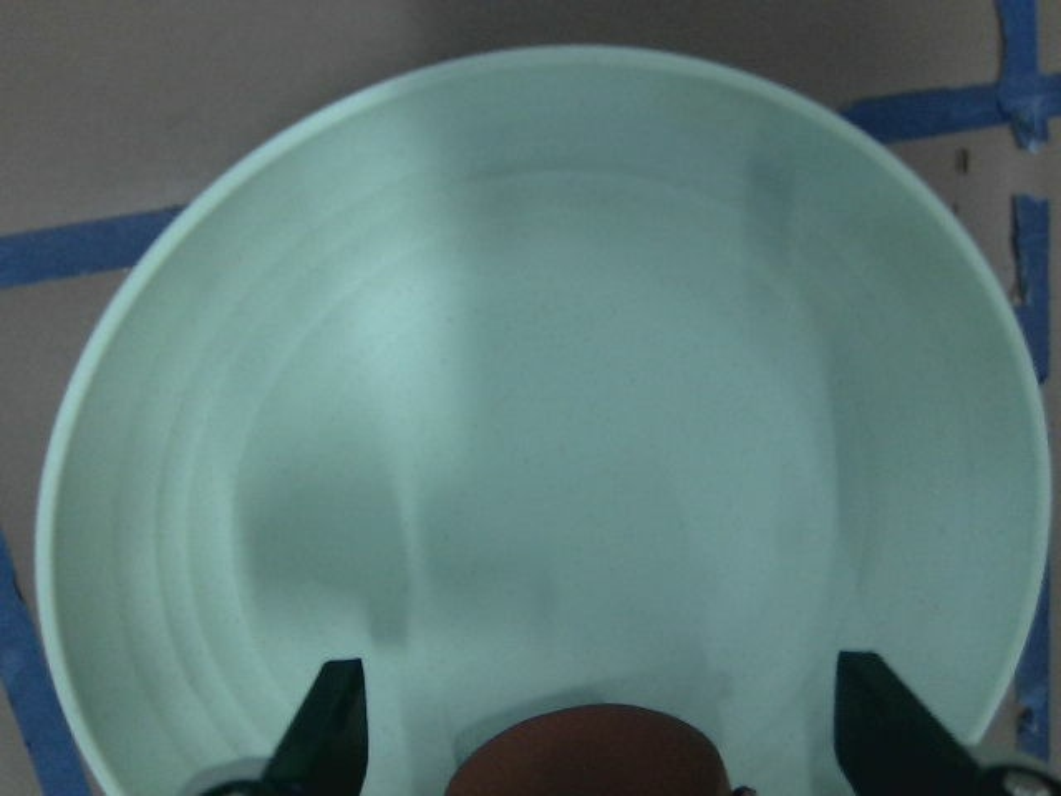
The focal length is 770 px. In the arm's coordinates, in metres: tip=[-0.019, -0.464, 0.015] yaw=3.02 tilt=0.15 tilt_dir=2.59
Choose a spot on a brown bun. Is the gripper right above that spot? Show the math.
Brown bun: at (587, 758)
Going straight down, the gripper lands at: (576, 632)
Error right in the image ~ 0.000 m
Error up in the image ~ -0.021 m
Image right, in the arm's axes = (cos(yaw), sin(yaw)) = (cos(3.02), sin(3.02)) = (-0.993, 0.121)
Image up, in the arm's axes = (-sin(yaw), cos(yaw)) = (-0.121, -0.993)
Move = error right * image right + error up * image up = 0.000 * (-0.993, 0.121) + (-0.021) * (-0.121, -0.993) = (0.003, 0.021) m
Target = tip + move = (-0.019, -0.464) + (0.003, 0.021) = (-0.016, -0.443) m
Distance to move = sqrt(0.003**2 + 0.021**2) = 0.021 m
Lined up (within 0.02 m)? 0.021 >= 0.02, so no
